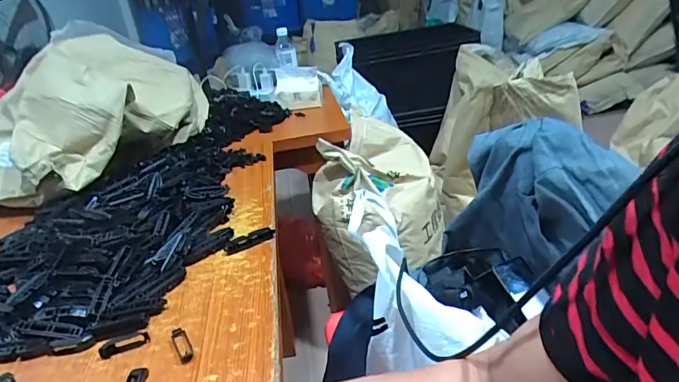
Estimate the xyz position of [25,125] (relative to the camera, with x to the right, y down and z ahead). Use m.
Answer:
(-0.613, -0.128, 0.866)

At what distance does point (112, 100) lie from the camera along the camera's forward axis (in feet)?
2.879

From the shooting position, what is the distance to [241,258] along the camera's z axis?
66.6cm

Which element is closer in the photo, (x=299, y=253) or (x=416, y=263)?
(x=416, y=263)

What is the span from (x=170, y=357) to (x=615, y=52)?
96.94 inches

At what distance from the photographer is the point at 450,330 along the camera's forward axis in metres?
0.555

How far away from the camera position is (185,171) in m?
0.876

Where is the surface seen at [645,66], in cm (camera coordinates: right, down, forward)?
(149.7, -61.0, 235.8)

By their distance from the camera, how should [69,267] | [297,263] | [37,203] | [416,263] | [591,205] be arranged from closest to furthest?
[591,205], [69,267], [37,203], [416,263], [297,263]

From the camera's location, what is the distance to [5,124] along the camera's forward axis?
923 mm

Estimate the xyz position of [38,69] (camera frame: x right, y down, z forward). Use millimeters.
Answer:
(-619, -251, 918)

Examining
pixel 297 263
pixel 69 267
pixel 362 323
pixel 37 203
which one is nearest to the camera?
pixel 69 267

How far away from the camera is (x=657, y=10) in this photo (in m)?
2.221

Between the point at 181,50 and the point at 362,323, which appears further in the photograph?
the point at 181,50

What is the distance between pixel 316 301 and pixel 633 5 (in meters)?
2.056

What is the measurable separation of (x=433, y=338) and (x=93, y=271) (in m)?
0.470

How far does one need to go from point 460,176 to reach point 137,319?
96.8 centimetres

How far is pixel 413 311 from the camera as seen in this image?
0.557 m

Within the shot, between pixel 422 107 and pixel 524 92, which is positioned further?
pixel 422 107

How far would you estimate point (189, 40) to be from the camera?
7.343 ft

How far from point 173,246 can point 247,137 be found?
500 millimetres

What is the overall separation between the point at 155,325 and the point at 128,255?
5.69 inches

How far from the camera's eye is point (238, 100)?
1.225 meters
